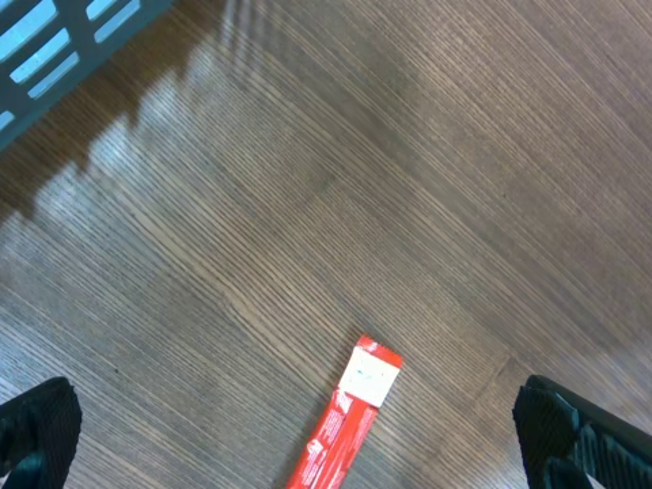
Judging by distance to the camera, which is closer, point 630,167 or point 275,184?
point 275,184

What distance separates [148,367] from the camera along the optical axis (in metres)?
0.232

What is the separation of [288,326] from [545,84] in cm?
24.0

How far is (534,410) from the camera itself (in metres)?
0.091

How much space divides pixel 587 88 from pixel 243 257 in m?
0.269

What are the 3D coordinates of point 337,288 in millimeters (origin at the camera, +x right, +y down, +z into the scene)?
(6, 26, 263)

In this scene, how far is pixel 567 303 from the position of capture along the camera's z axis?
30.7 centimetres

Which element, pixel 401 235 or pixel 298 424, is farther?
pixel 401 235

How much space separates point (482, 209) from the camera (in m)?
0.293

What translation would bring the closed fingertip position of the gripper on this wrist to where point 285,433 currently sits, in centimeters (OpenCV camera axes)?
(-1.6, 7.5, 15.6)

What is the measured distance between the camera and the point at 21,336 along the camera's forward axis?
0.215m

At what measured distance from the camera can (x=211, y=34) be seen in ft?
0.819

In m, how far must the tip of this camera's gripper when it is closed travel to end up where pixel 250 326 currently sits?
0.157

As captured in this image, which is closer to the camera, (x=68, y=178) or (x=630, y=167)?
(x=68, y=178)

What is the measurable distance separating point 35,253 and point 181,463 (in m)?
0.137

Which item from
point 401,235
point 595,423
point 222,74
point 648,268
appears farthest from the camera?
point 648,268

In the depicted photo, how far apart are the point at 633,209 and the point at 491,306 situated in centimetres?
13.6

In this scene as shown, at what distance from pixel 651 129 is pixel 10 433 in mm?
410

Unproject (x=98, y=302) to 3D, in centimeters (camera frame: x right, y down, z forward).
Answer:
(-12.1, 3.1, 22.6)

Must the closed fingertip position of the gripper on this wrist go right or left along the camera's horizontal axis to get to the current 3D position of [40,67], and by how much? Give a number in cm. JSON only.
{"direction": "left", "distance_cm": 10.4}

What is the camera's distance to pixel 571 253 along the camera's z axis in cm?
31.0

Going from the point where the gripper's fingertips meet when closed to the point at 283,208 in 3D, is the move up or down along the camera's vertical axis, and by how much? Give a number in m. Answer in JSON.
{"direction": "up", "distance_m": 0.055}

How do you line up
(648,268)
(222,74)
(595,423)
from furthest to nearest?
(648,268) → (222,74) → (595,423)

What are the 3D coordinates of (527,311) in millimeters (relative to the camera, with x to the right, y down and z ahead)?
(133, 45, 298)

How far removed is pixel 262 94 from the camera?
0.840ft

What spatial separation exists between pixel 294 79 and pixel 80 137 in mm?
124

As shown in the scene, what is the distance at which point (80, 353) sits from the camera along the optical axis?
22.3 centimetres
